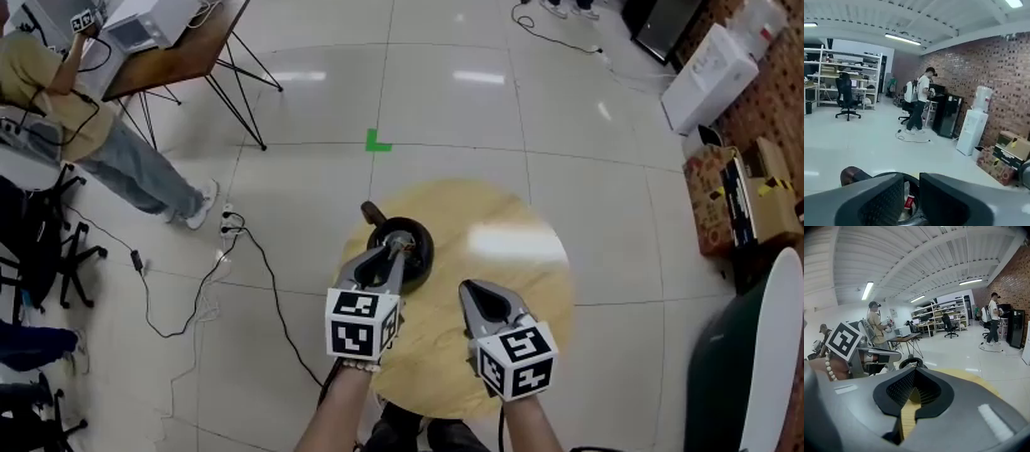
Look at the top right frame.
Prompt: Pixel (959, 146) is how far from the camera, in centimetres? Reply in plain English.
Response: The z-distance from the camera to pixel (959, 146) is 224.3 cm.

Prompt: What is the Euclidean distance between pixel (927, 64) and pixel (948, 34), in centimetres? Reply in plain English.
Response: A string stretched from pixel (927, 64) to pixel (948, 34) would measure 150.4 cm.

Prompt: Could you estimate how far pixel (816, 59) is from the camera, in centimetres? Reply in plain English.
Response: In this image, the depth of pixel (816, 59) is roughly 374.5 cm.

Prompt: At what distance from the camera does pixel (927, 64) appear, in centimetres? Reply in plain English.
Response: Looking through the camera, pixel (927, 64) is about 438.8 cm away.

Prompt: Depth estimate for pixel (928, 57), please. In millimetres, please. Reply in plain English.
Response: Pixel (928, 57) appears at a camera distance of 4390 mm.

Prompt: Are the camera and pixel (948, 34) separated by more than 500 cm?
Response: no

